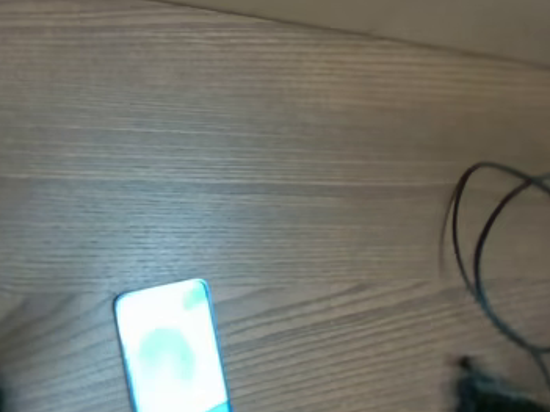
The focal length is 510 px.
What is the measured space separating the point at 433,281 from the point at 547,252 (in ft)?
0.57

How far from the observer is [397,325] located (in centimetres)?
50.4

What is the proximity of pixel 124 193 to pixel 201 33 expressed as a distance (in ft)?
0.55

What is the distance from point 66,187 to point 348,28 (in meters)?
0.32

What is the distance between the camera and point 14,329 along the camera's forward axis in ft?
1.17

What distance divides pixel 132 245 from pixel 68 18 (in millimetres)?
197

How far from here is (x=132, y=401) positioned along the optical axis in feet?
1.24

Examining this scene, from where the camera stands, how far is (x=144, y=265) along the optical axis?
0.41 metres

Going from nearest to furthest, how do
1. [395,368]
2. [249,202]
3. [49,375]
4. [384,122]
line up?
[49,375], [249,202], [395,368], [384,122]

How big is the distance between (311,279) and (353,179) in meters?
0.11

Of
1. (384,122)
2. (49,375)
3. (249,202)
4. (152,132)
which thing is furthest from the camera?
(384,122)

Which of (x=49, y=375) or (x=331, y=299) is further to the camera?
(x=331, y=299)

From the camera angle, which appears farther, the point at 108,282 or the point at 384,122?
the point at 384,122

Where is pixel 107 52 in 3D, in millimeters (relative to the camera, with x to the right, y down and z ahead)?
(-143, -130, 422)

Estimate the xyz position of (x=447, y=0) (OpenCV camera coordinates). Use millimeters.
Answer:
(163, -196, 502)

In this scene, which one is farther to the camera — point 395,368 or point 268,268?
point 395,368

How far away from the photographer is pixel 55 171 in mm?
388

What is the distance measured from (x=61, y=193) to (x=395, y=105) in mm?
348

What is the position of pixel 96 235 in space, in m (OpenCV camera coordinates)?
(-0.142, 0.024, 0.393)

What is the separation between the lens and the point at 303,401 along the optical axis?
1.465 ft

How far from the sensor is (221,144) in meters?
0.45

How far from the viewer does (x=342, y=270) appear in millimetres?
486

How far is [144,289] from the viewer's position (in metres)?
0.40
